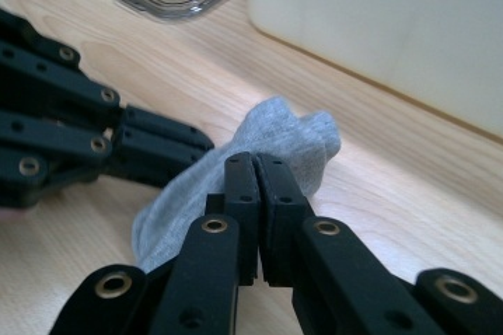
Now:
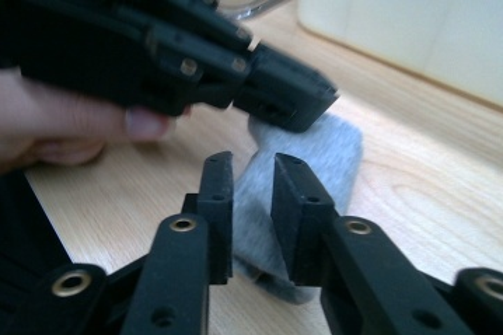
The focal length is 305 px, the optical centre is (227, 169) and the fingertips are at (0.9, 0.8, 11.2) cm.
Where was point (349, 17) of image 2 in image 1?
[305, 20]
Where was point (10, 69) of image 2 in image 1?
out of view
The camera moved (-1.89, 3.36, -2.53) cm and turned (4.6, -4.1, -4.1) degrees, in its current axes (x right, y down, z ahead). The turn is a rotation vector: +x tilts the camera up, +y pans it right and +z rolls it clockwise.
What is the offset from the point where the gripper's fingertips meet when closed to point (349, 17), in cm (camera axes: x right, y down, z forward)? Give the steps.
Same point in image 1: (305, 20)
Lens distortion: small
Corrected for the turn = (305, 20) rotated by (-4.6, 4.1, 4.1) degrees = (335, 53)
Disparity in y = 53 − 17 = 36 px
Pixels from centre = 53 − 169 = -116 px
Depth = (focal length × move down − pixels from centre × move ahead) ÷ disparity = (305 × 3.36 − (-116) × (-2.53)) ÷ 36 = (1024.8 − 293.48) ÷ 36 = 731.32 ÷ 36 = 20.3 cm
Right of the camera = (x − centre x) × depth ÷ focal length = (349 − 227) × 20.3 ÷ 305 = 8.1 cm
Down from the camera = (y − centre y) × depth ÷ focal length = (17 − 169) × 20.3 ÷ 305 = -10.1 cm
Offset = (right, down, depth) − fingertips = (8.1, -10.1, 20.3) − (0.9, 0.8, 11.2) = (7.2, -10.9, 9.1) cm
Between the fingers? no
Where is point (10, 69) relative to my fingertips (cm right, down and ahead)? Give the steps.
Same point in image 1: out of view, so can't triangulate
Estimated depth ≈ 9.9 cm
Right of the camera = (x − centre x) × depth ÷ focal length = (10 − 227) × 9.9 ÷ 305 = -7.0 cm
Down from the camera = (y − centre y) × depth ÷ focal length = (69 − 169) × 9.9 ÷ 305 = -3.2 cm
Offset = (right, down, depth) − fingertips = (-7.0, -3.2, 9.9) − (0.9, 0.8, 11.2) = (-7.9, -4.0, -1.3) cm
Between the fingers? no
